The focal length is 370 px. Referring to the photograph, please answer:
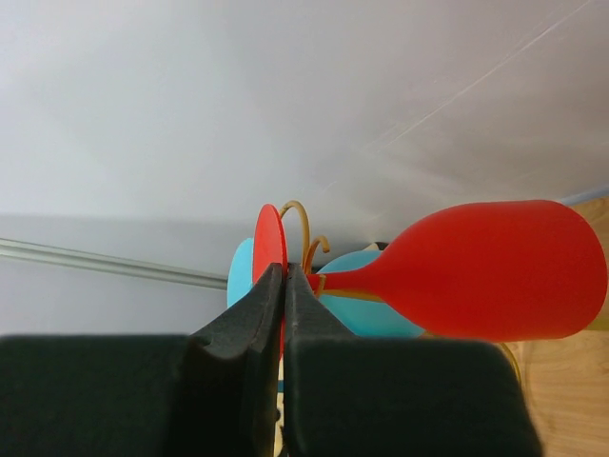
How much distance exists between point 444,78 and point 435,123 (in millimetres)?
50

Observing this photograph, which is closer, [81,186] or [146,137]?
[146,137]

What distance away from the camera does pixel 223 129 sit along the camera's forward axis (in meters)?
0.331

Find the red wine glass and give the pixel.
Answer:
[495,271]

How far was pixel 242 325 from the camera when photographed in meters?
0.086

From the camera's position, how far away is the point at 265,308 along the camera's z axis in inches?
3.83

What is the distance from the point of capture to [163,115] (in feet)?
1.042

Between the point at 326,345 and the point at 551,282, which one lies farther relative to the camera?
the point at 551,282

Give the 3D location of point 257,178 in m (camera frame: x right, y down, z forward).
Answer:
(-0.049, -0.053, 0.413)

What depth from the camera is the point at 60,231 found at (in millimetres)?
664

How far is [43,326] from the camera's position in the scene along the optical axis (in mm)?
742

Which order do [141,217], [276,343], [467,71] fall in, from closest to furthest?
[276,343] → [467,71] → [141,217]

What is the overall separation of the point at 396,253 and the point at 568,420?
33.2cm

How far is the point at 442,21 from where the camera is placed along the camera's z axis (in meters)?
0.213

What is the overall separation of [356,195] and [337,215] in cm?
6.7

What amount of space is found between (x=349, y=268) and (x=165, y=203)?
30.5cm

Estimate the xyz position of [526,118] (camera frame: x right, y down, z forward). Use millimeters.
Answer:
(174, -83, 284)

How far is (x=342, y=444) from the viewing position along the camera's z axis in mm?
28
